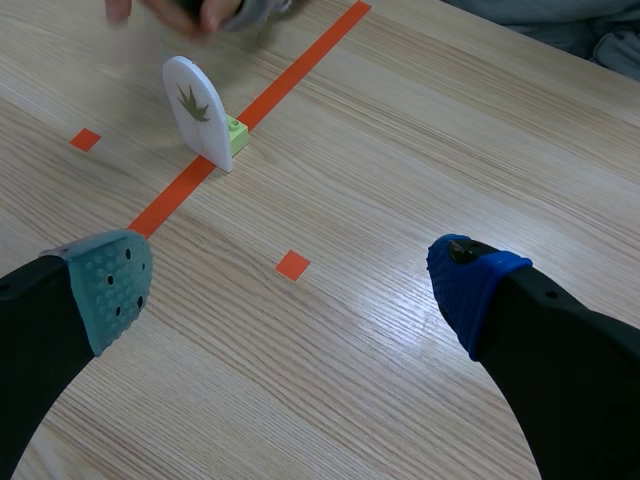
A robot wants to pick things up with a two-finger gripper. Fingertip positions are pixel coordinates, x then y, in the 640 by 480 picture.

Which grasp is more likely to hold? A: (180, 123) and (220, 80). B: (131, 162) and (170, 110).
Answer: A

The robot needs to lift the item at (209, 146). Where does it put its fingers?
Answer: [[171, 113], [226, 87]]

